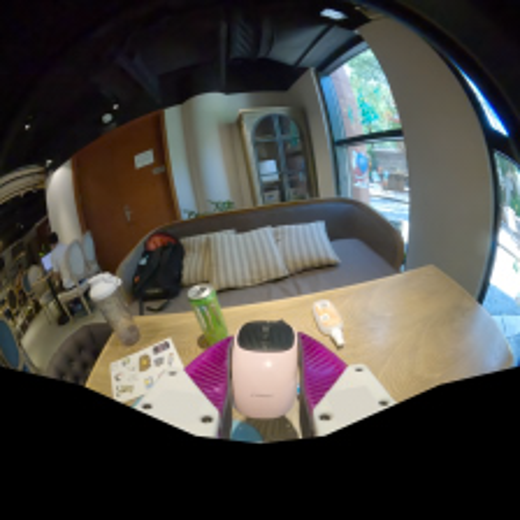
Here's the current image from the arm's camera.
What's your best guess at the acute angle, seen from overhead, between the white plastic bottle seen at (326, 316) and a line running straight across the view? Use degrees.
81°.
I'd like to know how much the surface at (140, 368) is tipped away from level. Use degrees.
1°.
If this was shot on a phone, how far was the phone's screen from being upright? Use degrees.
25°.
